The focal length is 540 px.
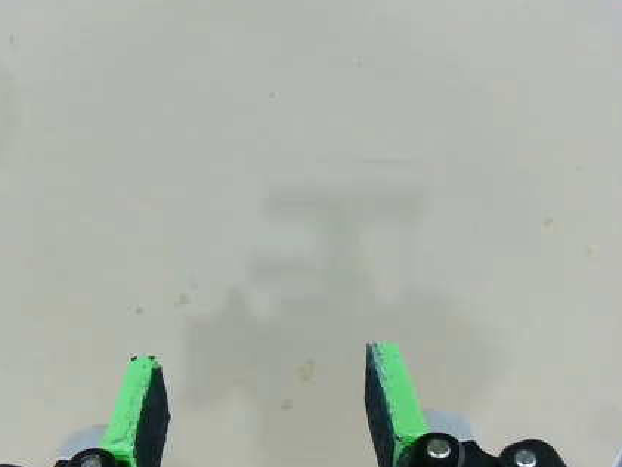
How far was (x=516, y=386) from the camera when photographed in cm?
26.9

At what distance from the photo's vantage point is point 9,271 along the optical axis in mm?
259

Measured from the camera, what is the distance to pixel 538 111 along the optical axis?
0.910ft

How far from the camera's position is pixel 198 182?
27.5 cm

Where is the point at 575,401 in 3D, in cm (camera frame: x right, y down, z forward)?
(14.9, 9.0, 26.6)

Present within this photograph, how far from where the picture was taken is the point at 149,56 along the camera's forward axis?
0.271 m

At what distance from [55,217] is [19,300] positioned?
5.0 cm

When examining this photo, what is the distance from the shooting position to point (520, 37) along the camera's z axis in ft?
0.915

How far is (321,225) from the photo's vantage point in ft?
0.907

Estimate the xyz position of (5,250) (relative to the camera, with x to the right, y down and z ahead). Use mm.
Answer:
(-164, 8, 258)

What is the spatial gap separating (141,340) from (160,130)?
110mm

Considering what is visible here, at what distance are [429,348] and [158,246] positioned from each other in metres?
0.150

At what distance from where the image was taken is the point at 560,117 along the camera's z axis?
0.278m

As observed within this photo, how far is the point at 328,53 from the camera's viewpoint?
0.914 ft

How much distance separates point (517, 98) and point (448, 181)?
0.208 ft

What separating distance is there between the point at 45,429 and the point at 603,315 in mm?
316

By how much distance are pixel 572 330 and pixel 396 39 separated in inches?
7.26

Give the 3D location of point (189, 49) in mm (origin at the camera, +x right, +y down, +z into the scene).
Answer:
(-63, -100, 274)
